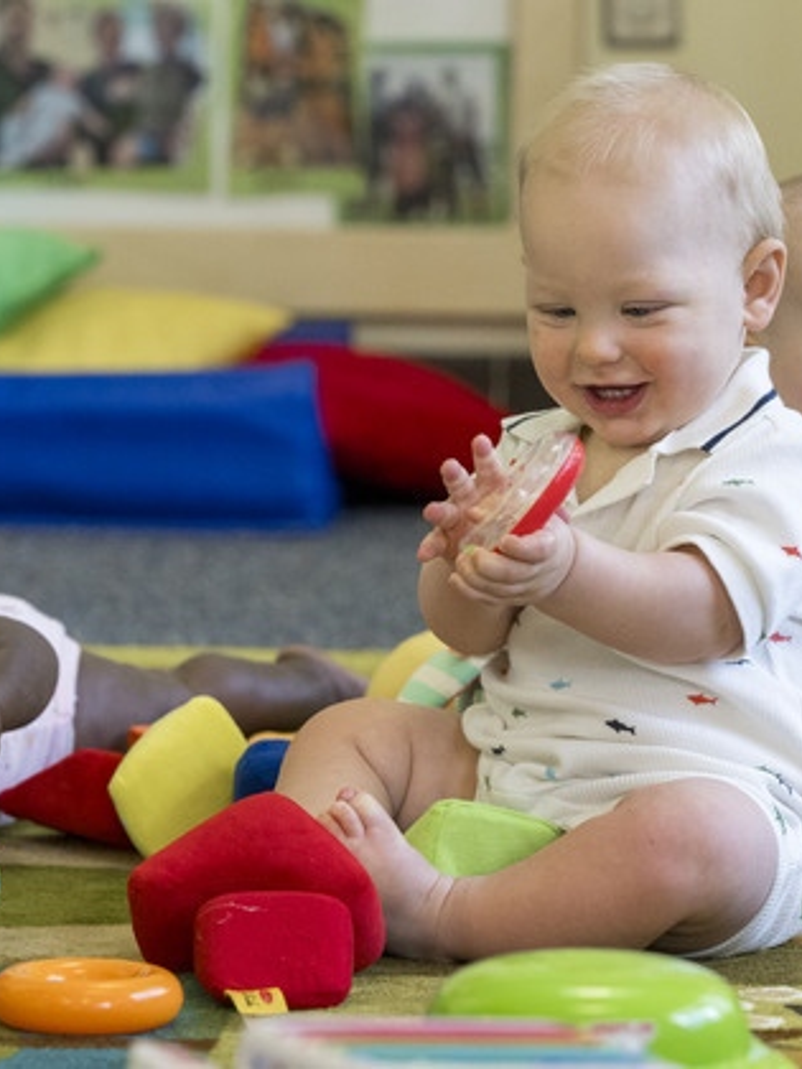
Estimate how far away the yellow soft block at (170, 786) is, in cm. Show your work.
Edge pixels: (117, 815), (240, 729)
Real size ≈ 7.5 cm
Apparent size = √((240 − 117)² + (815 − 729)²) = 150 px
Focal length ≈ 5930 px
Depth = focal length × real size ÷ apparent size = 5930 × 7.5 ÷ 150 = 296.5 cm
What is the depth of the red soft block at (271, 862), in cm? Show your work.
Edge pixels: (127, 884), (374, 884)
Real size ≈ 11.4 cm
Apparent size = 374 − 127 = 247 px
Depth = focal length × real size ÷ apparent size = 5930 × 11.4 ÷ 247 = 273.7 cm
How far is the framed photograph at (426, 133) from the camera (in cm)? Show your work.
Edge pixels: (426, 44), (426, 222)
Real size ≈ 17.1 cm
Apparent size = 222 − 44 = 178 px
Depth = focal length × real size ÷ apparent size = 5930 × 17.1 ÷ 178 = 569.7 cm
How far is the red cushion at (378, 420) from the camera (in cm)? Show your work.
Edge pixels: (250, 361), (500, 425)
Real size ≈ 21.6 cm
Apparent size = √((500 − 250)² + (425 − 361)²) = 258 px
Depth = focal length × real size ÷ apparent size = 5930 × 21.6 ÷ 258 = 496.5 cm
